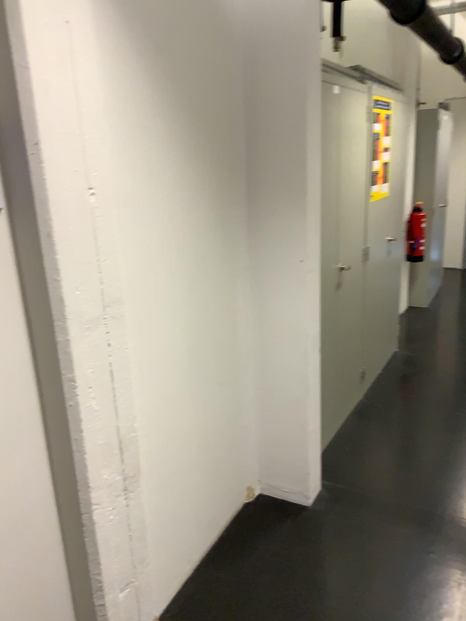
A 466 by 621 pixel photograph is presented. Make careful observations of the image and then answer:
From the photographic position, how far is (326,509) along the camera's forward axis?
238 centimetres

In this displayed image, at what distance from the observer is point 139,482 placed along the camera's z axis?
1730mm

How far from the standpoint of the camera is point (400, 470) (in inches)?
103

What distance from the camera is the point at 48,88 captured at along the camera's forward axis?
123 centimetres

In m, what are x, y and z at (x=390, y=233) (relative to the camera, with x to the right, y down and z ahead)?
(1.17, -0.57, 3.87)

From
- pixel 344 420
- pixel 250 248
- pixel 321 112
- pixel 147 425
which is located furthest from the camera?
pixel 344 420

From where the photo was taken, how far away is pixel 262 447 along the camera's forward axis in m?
2.46

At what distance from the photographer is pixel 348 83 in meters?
2.72

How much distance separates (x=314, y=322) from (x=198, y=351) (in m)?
0.54

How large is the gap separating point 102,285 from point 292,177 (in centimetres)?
94

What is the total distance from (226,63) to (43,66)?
94 centimetres

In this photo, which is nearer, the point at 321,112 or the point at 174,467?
the point at 174,467

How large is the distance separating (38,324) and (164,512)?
901mm

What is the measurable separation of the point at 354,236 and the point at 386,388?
1.15 meters

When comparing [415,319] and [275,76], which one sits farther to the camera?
[415,319]

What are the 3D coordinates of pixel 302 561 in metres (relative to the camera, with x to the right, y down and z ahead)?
(0.28, 1.00, 2.10)

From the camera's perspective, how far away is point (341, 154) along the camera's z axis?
2714 mm

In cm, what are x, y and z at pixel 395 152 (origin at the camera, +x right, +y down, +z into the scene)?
(119, -116, 382)

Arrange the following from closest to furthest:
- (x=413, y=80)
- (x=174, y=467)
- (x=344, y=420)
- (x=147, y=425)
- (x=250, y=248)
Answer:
(x=147, y=425)
(x=174, y=467)
(x=250, y=248)
(x=344, y=420)
(x=413, y=80)

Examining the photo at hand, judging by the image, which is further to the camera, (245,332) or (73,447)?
(245,332)

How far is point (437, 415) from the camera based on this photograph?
3160 millimetres

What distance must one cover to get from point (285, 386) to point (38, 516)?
116 cm

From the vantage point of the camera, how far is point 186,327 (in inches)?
75.6
